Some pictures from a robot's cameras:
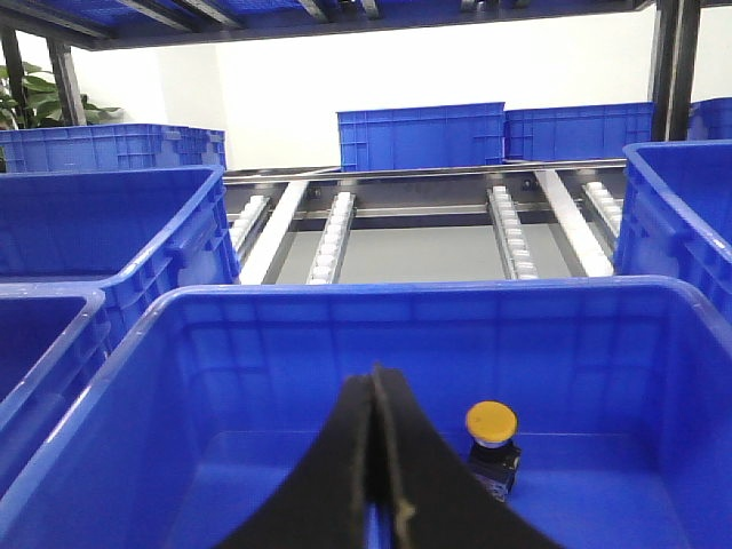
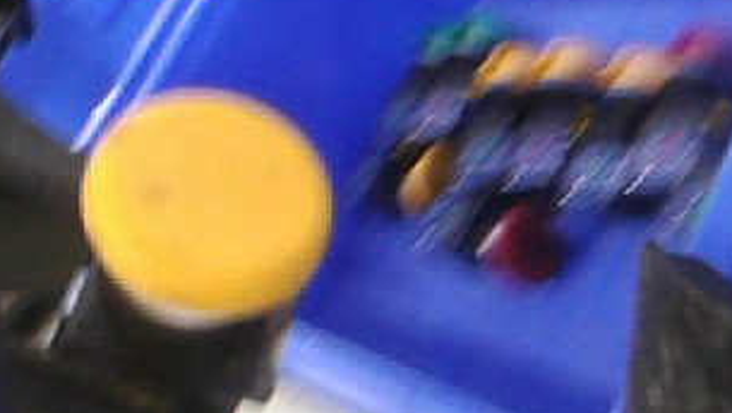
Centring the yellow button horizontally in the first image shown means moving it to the left.
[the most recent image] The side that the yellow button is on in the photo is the left.
